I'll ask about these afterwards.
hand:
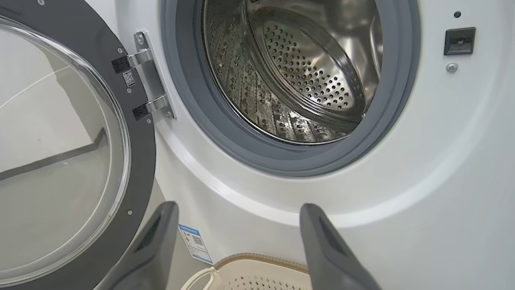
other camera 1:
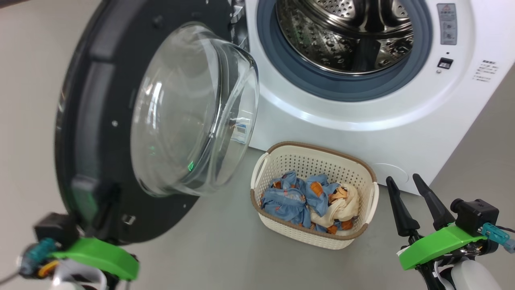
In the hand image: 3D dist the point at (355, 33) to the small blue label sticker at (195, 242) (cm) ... 54.3
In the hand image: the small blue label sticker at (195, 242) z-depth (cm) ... 66.0
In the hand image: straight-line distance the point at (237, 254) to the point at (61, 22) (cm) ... 44.3
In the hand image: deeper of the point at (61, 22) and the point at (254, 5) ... point at (254, 5)
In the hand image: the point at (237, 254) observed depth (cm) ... 53.7
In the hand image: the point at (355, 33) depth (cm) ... 63.1
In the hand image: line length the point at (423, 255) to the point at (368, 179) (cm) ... 10.9
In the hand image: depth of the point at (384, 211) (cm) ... 37.6
